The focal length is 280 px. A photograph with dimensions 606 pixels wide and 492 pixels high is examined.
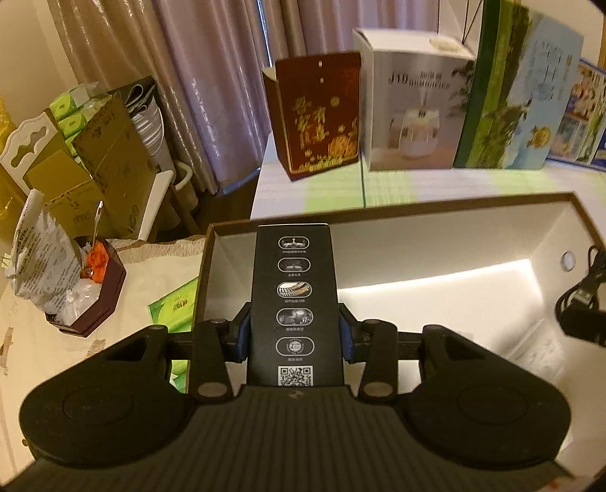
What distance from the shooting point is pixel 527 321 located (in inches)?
8.56

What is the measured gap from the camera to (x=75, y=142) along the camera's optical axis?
21.47 inches

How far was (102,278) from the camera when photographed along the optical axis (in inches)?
24.01

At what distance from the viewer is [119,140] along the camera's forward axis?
0.783 m

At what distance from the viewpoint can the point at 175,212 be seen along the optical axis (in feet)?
3.900

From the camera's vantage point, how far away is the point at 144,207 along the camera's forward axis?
906 mm

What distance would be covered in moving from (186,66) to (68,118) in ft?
1.872

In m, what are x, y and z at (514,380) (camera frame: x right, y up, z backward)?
(0.056, -0.036, -0.049)

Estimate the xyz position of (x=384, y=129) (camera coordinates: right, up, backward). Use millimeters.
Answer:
(112, 140, -327)

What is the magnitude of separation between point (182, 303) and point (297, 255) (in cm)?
42.6

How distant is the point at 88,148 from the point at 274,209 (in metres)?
0.643

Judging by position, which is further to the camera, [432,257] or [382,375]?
[432,257]

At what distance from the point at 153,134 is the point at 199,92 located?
30.8 cm

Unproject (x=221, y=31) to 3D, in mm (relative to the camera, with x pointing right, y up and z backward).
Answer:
(-320, 893, -934)

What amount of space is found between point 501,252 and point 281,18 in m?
1.121

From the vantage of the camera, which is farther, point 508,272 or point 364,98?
point 364,98

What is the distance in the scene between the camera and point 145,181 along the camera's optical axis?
948mm

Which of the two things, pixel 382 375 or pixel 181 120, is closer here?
pixel 382 375

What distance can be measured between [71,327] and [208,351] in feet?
2.469

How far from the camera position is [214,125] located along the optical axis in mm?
1285

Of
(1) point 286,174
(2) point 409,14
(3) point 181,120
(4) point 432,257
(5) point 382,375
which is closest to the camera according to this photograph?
(5) point 382,375

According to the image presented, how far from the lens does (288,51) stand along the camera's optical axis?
3.252ft

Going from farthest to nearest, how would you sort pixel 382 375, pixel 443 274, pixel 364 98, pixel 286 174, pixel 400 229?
pixel 286 174
pixel 364 98
pixel 443 274
pixel 400 229
pixel 382 375
